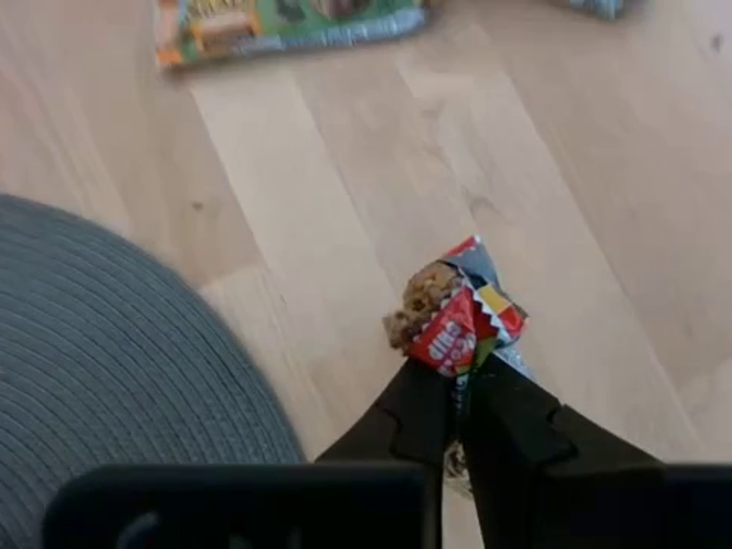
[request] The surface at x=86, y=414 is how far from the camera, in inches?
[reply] That's 8.4 in.
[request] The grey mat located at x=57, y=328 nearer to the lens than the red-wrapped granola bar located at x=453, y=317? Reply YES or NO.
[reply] NO.
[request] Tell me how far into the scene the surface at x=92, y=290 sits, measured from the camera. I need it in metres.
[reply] About 0.224 m from the camera.
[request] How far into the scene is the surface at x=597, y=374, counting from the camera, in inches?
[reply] Close to 8.3 in.
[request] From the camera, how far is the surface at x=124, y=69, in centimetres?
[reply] It's 24.6 cm away.
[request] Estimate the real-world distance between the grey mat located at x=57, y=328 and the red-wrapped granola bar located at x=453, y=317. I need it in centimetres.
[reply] They're about 19.9 cm apart.
